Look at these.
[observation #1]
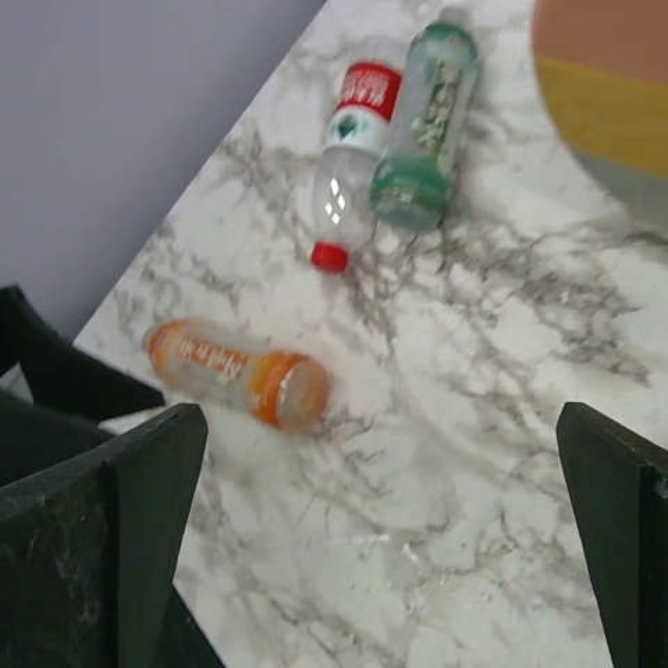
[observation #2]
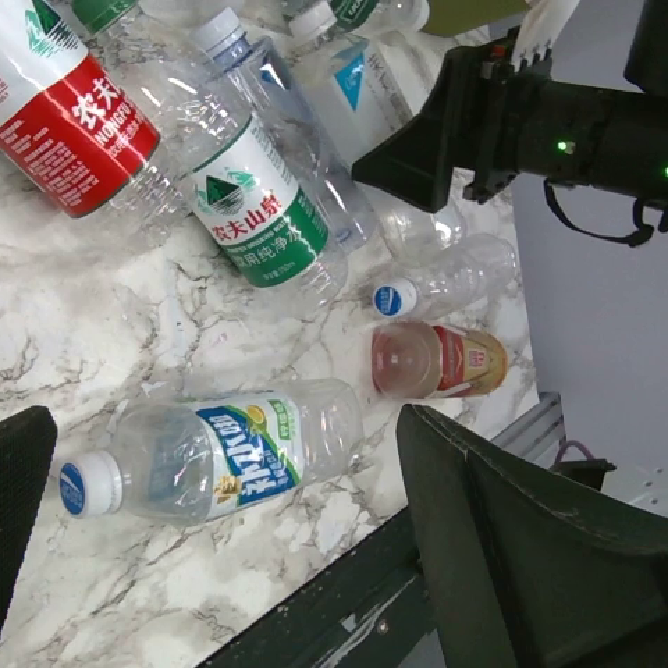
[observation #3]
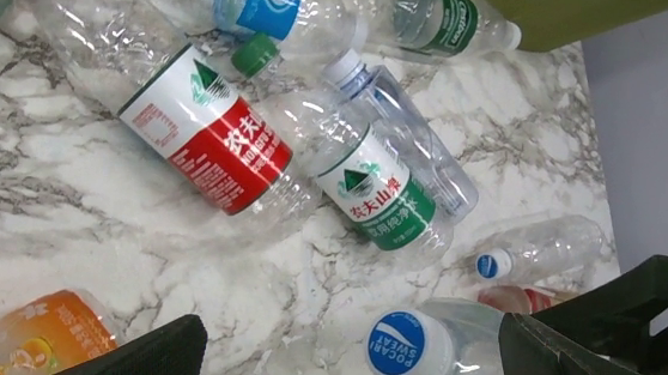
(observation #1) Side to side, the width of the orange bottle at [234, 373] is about 2.2 inches.
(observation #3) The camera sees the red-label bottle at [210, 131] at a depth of 12.1 inches.
